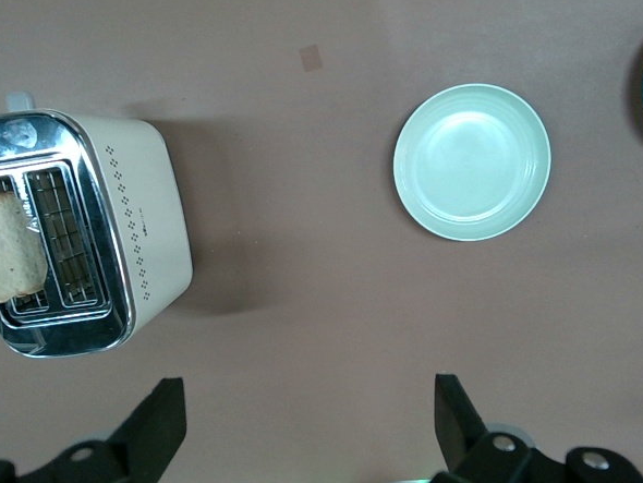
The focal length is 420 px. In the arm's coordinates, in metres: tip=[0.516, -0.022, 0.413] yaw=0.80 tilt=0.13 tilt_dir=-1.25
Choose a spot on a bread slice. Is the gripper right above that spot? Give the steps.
Bread slice: pixel (11, 248)
Where the gripper would land: (349, 209)
Error right in the picture ≈ -0.327 m
Error up in the picture ≈ -0.003 m
Picture right, in the arm's axes = (cos(yaw), sin(yaw)) = (cos(0.80), sin(0.80)) = (0.697, 0.717)
Picture up, in the arm's axes = (-sin(yaw), cos(yaw)) = (-0.717, 0.697)
Move = error right · picture right + error up · picture up = -0.327 · (0.697, 0.717) + (-0.003) · (-0.717, 0.697) = (-0.226, -0.237) m
New position = tip + move = (0.516, -0.022) + (-0.226, -0.237) = (0.290, -0.259) m
Length of the move = √((-0.226)² + (-0.237)²) = 0.327 m
Lined up (within 0.02 m)? 0.327 ≥ 0.02, so no
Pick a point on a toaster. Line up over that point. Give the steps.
Toaster: pixel (80, 233)
Where the gripper would land: (349, 209)
Error right in the picture ≈ -0.262 m
Error up in the picture ≈ 0.009 m, after correcting for the viewing angle (in raw pixels, the point is below the landing spot)
Picture right, in the arm's axes = (cos(yaw), sin(yaw)) = (cos(0.80), sin(0.80)) = (0.697, 0.717)
Picture up, in the arm's axes = (-sin(yaw), cos(yaw)) = (-0.717, 0.697)
Move = error right · picture right + error up · picture up = -0.262 · (0.697, 0.717) + 0.009 · (-0.717, 0.697) = (-0.189, -0.182) m
New position = tip + move = (0.516, -0.022) + (-0.189, -0.182) = (0.327, -0.204) m
Length of the move = √((-0.189)² + (-0.182)²) = 0.262 m
Lined up already (within 0.02 m)? 0.262 ≥ 0.02, so no
